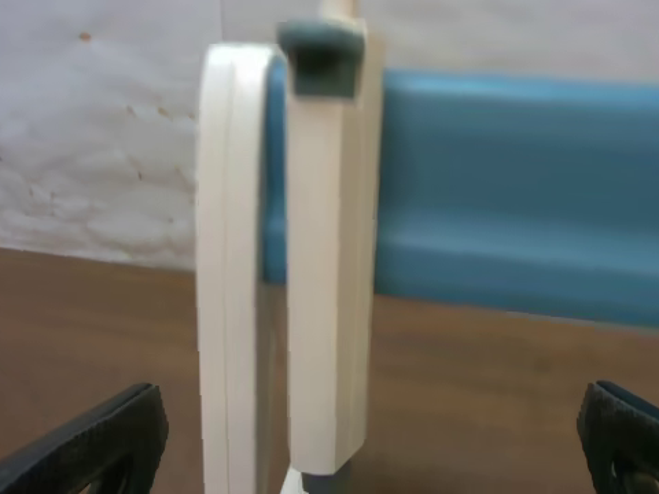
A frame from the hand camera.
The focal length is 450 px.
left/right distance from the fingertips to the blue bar 6.3 cm right
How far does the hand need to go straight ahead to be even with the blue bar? 4.9 cm
